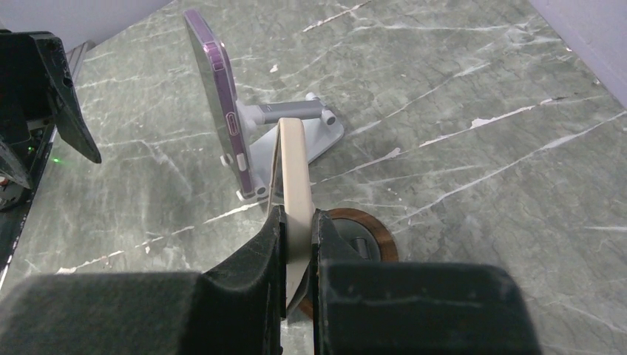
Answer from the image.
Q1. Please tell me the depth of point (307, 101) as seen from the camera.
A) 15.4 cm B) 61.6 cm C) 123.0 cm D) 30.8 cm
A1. D

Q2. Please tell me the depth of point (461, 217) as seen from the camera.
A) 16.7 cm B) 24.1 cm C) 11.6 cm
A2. B

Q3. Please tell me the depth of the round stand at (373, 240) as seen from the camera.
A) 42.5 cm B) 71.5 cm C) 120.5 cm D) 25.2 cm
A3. D

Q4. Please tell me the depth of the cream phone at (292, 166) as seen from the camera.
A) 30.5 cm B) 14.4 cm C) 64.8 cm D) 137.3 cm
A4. B

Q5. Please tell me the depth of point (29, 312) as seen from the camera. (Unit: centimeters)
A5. 3.1 cm

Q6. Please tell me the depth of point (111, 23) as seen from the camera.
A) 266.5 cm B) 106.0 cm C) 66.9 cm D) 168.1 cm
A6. C

